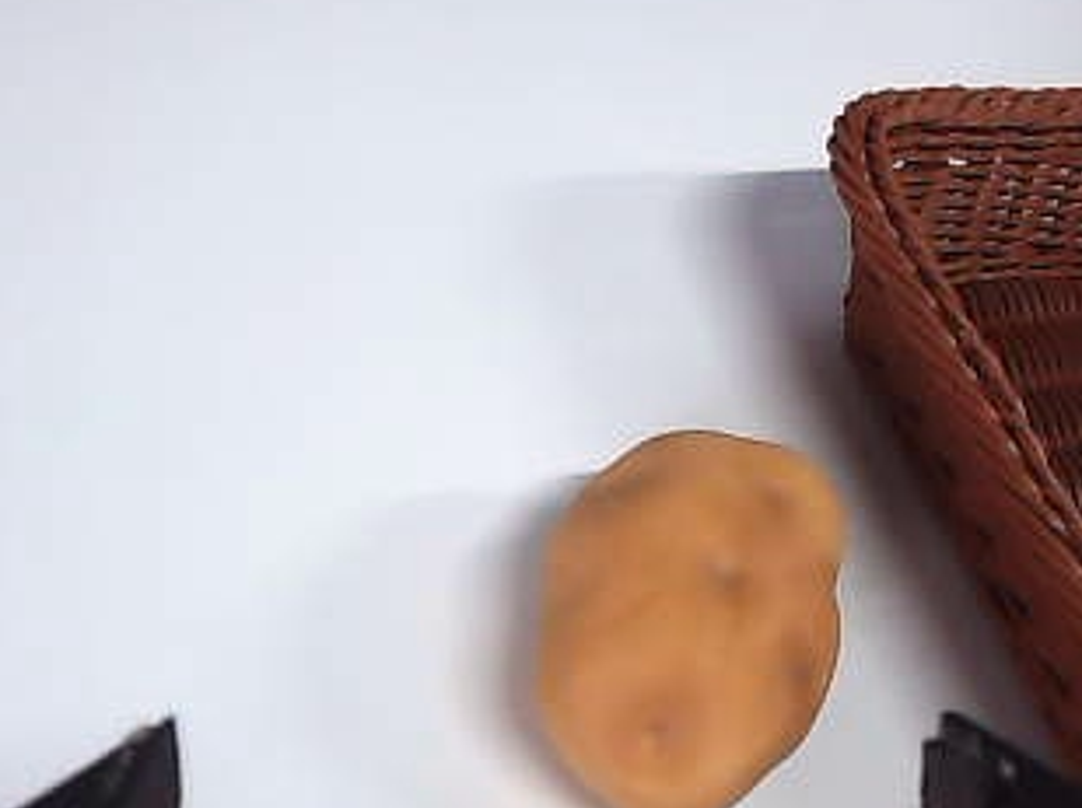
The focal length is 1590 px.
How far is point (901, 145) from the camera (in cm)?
42.3
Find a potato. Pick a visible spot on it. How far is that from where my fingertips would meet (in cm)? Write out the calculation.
Where the fingertips would meet: at (554, 774), depth ≈ 13.3 cm
Potato: at (688, 645), depth ≈ 31.9 cm
Forward = object depth - fingertip depth = 31.9 - 13.3 = 18.6 cm
Right of the fingertips ≈ 2.7 cm
Down from the fingertips ≈ 1.2 cm
Straight-line distance = √(forward² + right² + down²) = √(18.6² + 2.7² + 1.2²) = 18.8 cm
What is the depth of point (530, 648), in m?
0.368
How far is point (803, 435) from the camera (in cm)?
43.6
